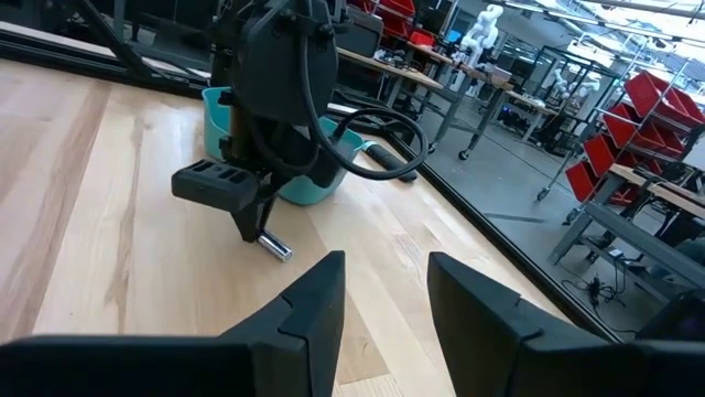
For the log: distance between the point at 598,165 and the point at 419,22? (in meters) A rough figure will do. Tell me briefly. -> approx 2.4 m
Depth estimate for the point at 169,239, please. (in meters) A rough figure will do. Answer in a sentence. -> The point at 169,239 sits about 0.3 m away.
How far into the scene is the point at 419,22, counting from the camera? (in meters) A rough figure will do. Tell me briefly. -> 3.9 m.
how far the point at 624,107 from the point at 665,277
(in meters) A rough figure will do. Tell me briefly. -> Somewhere around 1.8 m.
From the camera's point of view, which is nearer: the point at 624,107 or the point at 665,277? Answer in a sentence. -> The point at 665,277 sits closer.
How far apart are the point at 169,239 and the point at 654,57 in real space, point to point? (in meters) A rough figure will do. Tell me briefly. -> ~5.2 m
